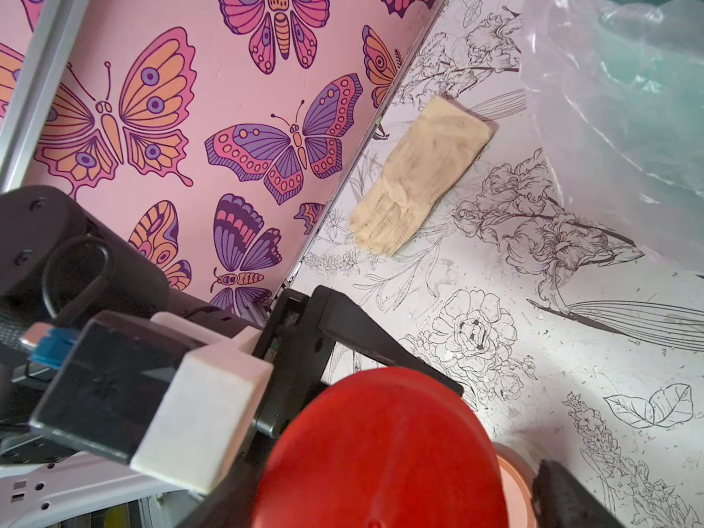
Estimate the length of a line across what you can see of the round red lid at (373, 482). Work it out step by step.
Real span ≈ 6.2 cm
Opposite edges: (260, 482), (501, 482)
Span in the image = 501 − 260 = 241 px
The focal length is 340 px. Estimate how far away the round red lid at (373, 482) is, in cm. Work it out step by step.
Depth = focal length × real span ÷ span in the image = 340 × 6.2 ÷ 241 = 8.7 cm
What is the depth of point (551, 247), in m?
0.383
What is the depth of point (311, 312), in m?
0.167
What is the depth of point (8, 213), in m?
0.135
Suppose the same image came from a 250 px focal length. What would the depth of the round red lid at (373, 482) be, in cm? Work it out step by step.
Depth = focal length × real span ÷ span in the image = 250 × 6.2 ÷ 241 = 6.4 cm
